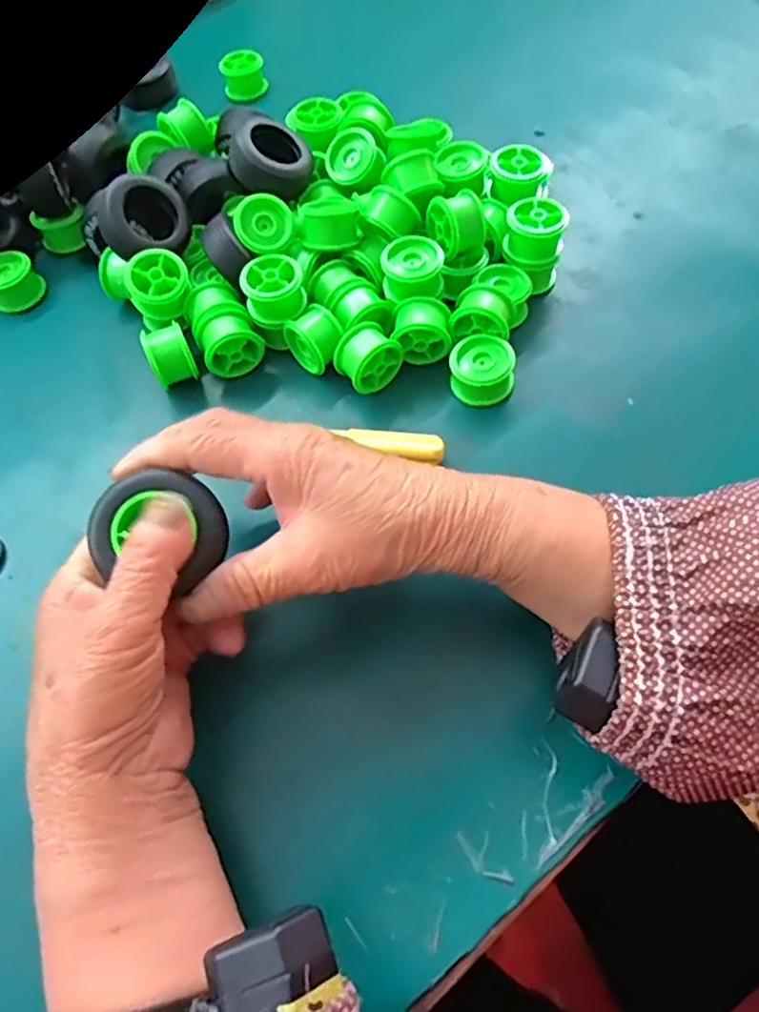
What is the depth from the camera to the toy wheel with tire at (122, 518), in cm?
24.5
